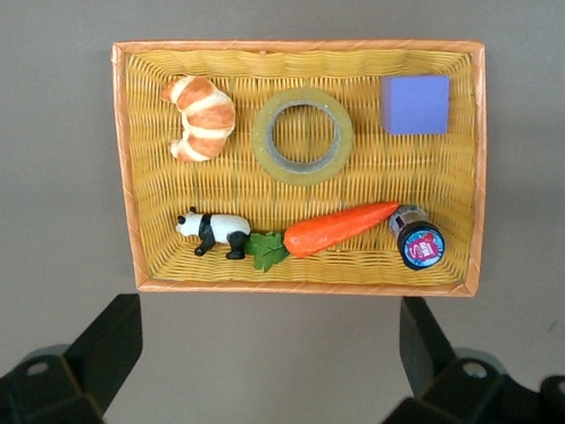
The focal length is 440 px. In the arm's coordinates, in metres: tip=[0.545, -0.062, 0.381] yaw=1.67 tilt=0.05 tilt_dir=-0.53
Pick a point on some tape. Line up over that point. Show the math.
Tape: pixel (288, 171)
Where the gripper would land: (298, 172)
Error right in the image ≈ -0.011 m
Error up in the image ≈ 0.002 m
Image right, in the arm's axes = (cos(yaw), sin(yaw)) = (cos(1.67), sin(1.67)) = (-0.099, 0.995)
Image up, in the arm's axes = (-sin(yaw), cos(yaw)) = (-0.995, -0.099)
Move = error right × image right + error up × image up = -0.011 × (-0.099, 0.995) + 0.002 × (-0.995, -0.099) = (-0.001, -0.011) m
Goal = tip + move = (0.545, -0.062) + (-0.001, -0.011) = (0.544, -0.073) m
Length of the move = √((-0.001)² + (-0.011)²) = 0.011 m
Lined up before moving (within 0.02 m)? 0.011 < 0.02, so yes
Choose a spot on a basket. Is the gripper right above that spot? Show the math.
Basket: pixel (434, 173)
Where the gripper would land: (298, 172)
Error right in the image ≈ 0.164 m
Error up in the image ≈ -0.011 m
Image right, in the arm's axes = (cos(yaw), sin(yaw)) = (cos(1.67), sin(1.67)) = (-0.099, 0.995)
Image up, in the arm's axes = (-sin(yaw), cos(yaw)) = (-0.995, -0.099)
Move = error right × image right + error up × image up = 0.164 × (-0.099, 0.995) + (-0.011) × (-0.995, -0.099) = (-0.005, 0.164) m
Goal = tip + move = (0.545, -0.062) + (-0.005, 0.164) = (0.540, 0.102) m
Length of the move = √((-0.005)² + 0.164²) = 0.164 m
Lined up (within 0.02 m)? 0.164 ≥ 0.02, so no
